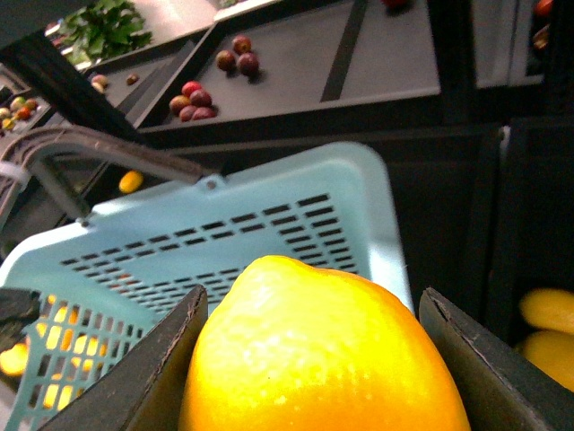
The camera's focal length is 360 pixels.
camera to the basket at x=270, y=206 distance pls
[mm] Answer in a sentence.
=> Judging by eye, the basket at x=270, y=206 is 281 mm from the camera.
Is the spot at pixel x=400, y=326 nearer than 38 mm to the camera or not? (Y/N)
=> N
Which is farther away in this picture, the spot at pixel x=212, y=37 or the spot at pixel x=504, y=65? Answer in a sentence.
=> Of the spot at pixel x=212, y=37 and the spot at pixel x=504, y=65, the one farther from the camera is the spot at pixel x=212, y=37.
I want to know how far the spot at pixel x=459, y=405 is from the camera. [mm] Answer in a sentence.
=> The spot at pixel x=459, y=405 has a depth from the camera of 74 mm.
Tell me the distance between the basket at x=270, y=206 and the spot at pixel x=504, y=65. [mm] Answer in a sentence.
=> Measured in 3D, the distance from the basket at x=270, y=206 to the spot at pixel x=504, y=65 is 662 mm.
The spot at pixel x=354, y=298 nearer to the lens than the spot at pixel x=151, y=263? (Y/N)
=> Y
